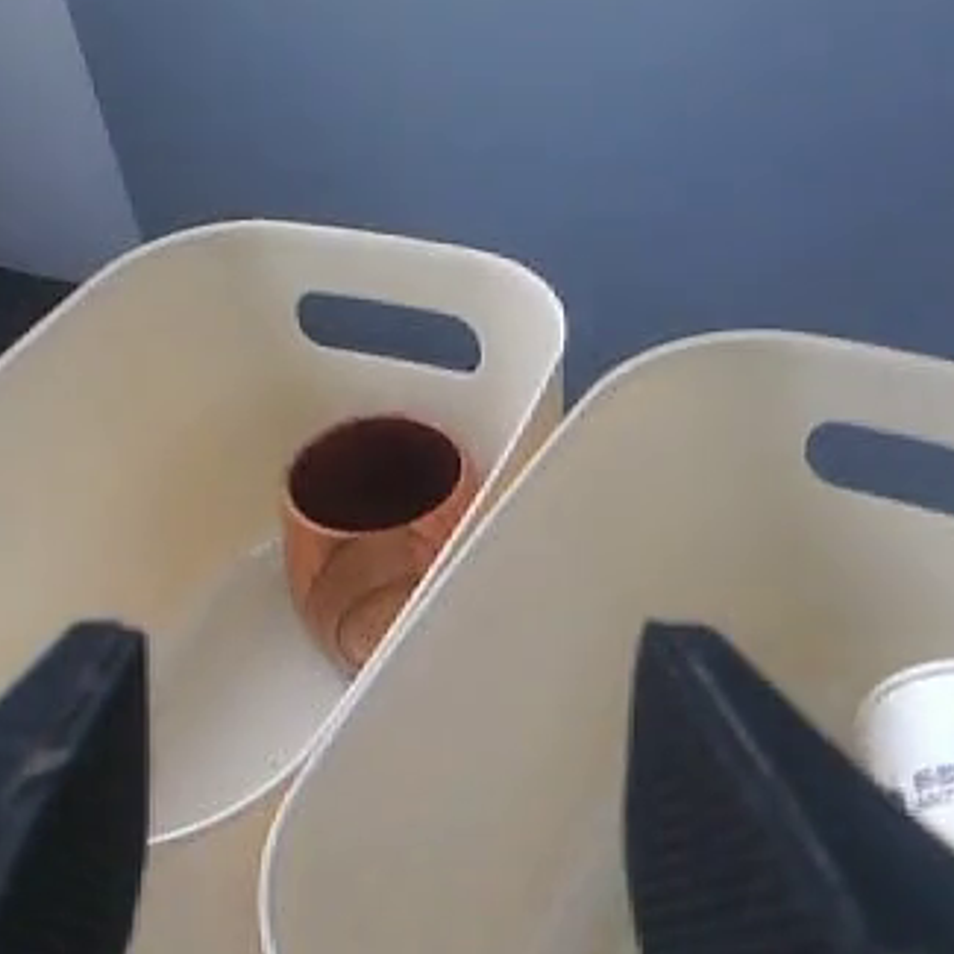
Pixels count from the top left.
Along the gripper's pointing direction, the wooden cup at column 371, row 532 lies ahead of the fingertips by 0.32 m.
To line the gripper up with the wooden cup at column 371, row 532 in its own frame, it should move 0.01 m left and 0.15 m down.
